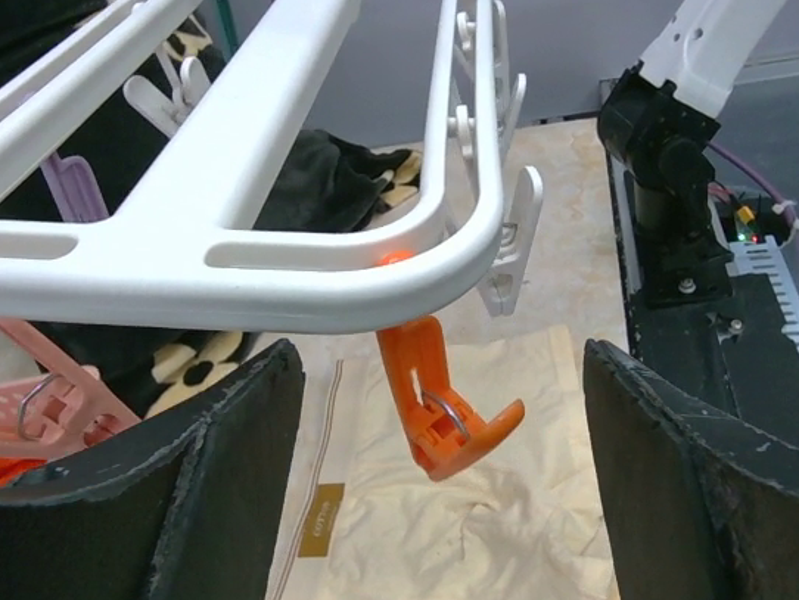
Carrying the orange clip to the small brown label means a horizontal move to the left in the frame.
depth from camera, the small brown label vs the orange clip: farther
